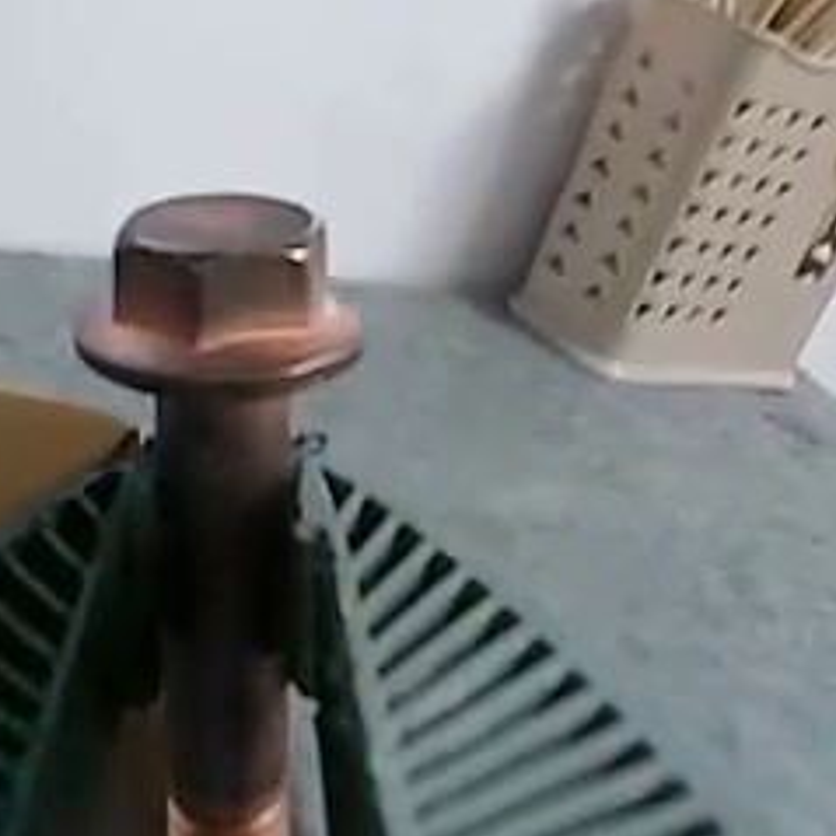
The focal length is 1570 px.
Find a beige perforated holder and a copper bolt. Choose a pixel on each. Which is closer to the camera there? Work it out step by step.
Beige perforated holder: pixel (725, 187), depth ≈ 63.5 cm
Copper bolt: pixel (222, 459), depth ≈ 12.0 cm
Compare the depths: 12.0 < 63.5
Answer: copper bolt
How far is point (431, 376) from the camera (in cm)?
58.7
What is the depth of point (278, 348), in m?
0.119
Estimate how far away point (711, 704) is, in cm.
45.0
